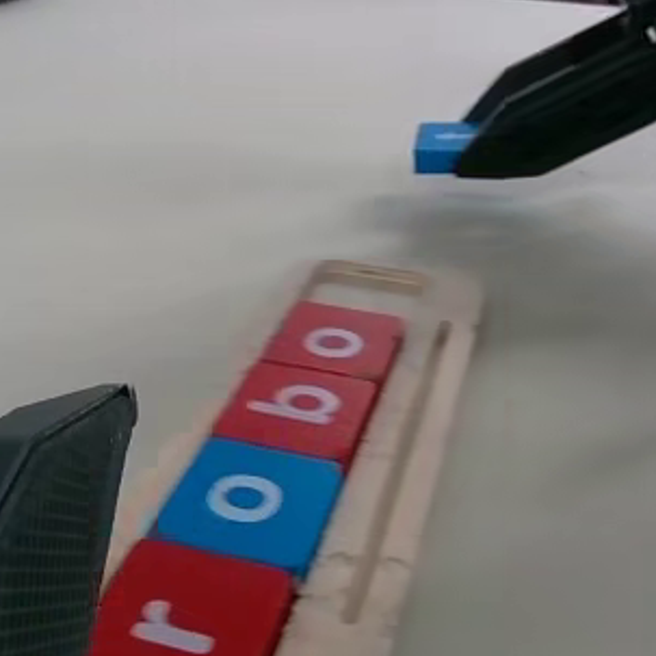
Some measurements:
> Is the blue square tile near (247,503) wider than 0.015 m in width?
Yep
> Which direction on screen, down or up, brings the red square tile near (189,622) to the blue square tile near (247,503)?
Up
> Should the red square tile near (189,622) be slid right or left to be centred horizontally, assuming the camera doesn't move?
Right
